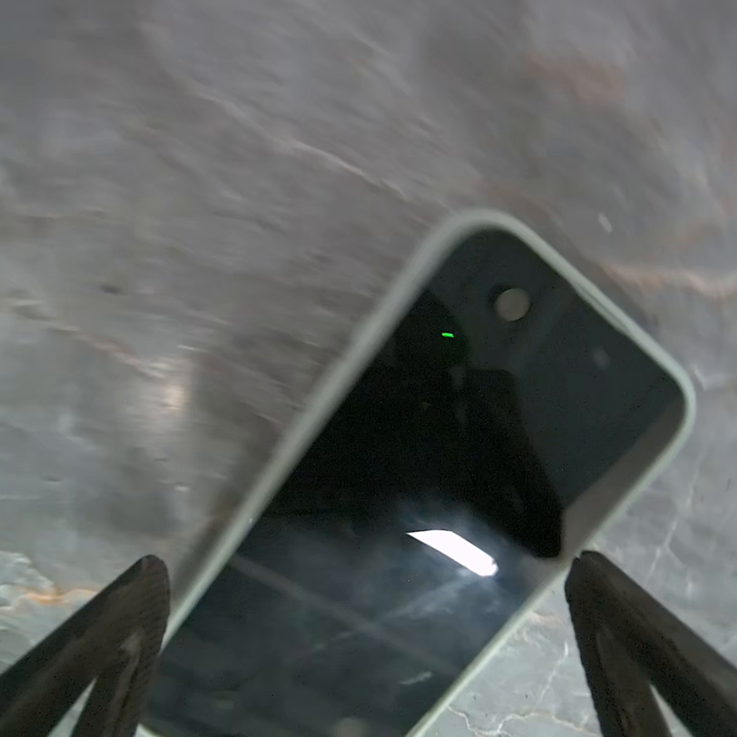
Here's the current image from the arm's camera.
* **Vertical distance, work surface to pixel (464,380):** 0.000 m
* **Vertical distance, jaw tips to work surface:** 0.015 m
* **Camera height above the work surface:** 0.094 m
